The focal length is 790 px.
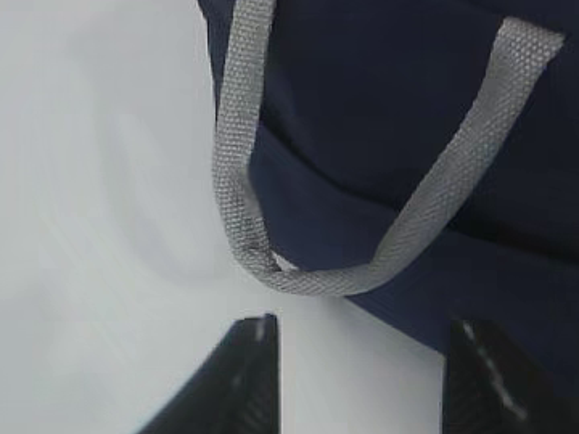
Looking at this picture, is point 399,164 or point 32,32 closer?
point 399,164

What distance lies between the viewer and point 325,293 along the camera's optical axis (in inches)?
11.22

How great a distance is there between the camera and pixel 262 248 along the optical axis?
0.28 meters

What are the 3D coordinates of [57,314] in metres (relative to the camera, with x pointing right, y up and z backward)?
(-0.114, -0.048, -0.407)

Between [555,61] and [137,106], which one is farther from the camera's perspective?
[137,106]

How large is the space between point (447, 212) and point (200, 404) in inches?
7.08

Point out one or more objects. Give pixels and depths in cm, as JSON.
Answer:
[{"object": "bag", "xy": [510, 77], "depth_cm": 21.4}]

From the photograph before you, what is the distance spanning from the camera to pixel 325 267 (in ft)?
1.20

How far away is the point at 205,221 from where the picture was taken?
43.2 cm

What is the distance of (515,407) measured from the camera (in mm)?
90

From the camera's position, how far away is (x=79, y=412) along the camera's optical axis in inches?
14.89

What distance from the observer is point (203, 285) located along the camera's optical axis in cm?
41.0

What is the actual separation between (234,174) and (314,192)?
47mm

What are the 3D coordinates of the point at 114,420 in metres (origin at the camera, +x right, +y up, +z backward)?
(-0.079, -0.092, -0.375)

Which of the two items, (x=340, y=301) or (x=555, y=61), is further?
(x=340, y=301)

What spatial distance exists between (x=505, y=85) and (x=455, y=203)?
0.168 feet

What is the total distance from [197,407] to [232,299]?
312 millimetres

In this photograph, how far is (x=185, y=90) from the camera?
48.4 centimetres
